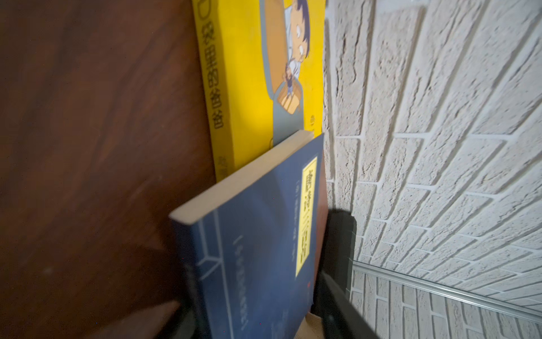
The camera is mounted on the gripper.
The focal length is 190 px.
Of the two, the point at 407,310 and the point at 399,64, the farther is the point at 407,310.
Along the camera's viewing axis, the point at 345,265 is 45.5 cm out.
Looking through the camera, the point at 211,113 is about 8.3 cm away.
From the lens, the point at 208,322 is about 6.6 cm away.
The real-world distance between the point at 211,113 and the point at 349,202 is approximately 49.1 cm.
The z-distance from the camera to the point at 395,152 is 33.8 cm.
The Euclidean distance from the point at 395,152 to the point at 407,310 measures 69.8 cm.
